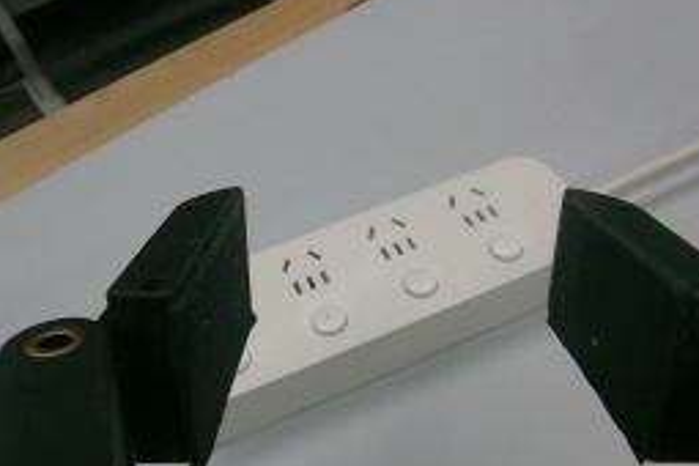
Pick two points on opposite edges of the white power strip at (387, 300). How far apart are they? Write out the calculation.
Physical size ≈ 7.2 cm
Endpoints: (353, 218), (412, 360)
Apparent size = √((412 - 353)² + (360 - 218)²) = 154 px
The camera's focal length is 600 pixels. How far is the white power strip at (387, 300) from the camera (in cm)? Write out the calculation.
Depth = focal length × physical size / apparent size = 600 × 7.2 / 154 = 28.1 cm
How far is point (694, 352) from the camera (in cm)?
7.7
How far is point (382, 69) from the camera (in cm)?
41.4
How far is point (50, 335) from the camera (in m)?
0.074
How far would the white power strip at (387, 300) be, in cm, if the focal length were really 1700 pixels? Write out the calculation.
Depth = focal length × physical size / apparent size = 1700 × 7.2 / 154 = 79.5 cm
